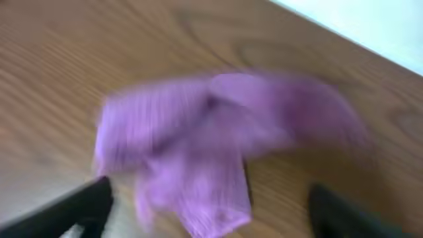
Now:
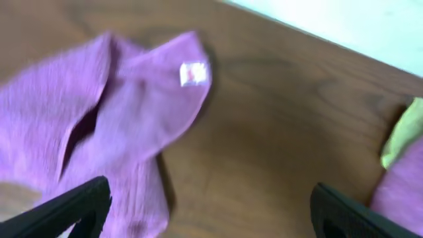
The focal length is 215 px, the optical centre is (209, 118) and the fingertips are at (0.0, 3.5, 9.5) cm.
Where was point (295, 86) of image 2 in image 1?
[373, 112]
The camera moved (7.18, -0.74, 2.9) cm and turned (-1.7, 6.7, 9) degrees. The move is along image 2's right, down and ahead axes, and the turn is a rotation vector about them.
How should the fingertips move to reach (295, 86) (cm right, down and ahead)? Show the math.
In image 1: (373, 112)
Lens distortion: small
With the camera's turn undone = (373, 112) rotated by (1.7, -6.7, -9) degrees = (334, 84)
Shift in x = 334 - 295 = 39 px
Pixels from centre = 334 - 209 = 125 px
Depth = (focal length · move right - pixels from centre · move ahead) / shift = (215 · 7.18 - 125 · 2.9) / 39 = (1543.7 - 362.5) / 39 = 1181.2 / 39 = 30.3 cm
Right of the camera = (x - centre x) · depth / focal length = (295 - 209) · 30.3 / 215 = 12.1 cm
Down from the camera = (y - centre y) · depth / focal length = (86 - 118) · 30.3 / 215 = -4.5 cm
From the fingertips = (right, down, depth) - fingertips = (12.1, -4.5, 30.3) - (0.0, 3.5, 9.5) = (12.1, -8.0, 20.8) cm
Is that point where the fingertips would close? no
